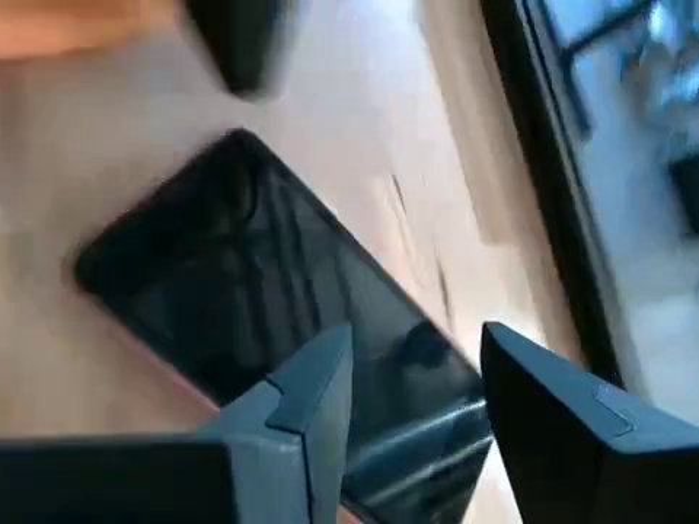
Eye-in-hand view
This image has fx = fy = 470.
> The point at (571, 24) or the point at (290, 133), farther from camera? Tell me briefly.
The point at (571, 24), by depth.
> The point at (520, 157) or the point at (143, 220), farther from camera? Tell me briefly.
The point at (520, 157), by depth.
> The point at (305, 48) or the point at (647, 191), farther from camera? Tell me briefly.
The point at (647, 191), by depth.
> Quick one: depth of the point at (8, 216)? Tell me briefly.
Maybe 12.2 cm.
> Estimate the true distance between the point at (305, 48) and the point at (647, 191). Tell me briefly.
Straight line: 248.2 cm.
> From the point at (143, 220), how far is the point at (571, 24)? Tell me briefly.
roughly 248.1 cm
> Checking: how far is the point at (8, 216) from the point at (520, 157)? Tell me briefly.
It comes to 22.6 cm.
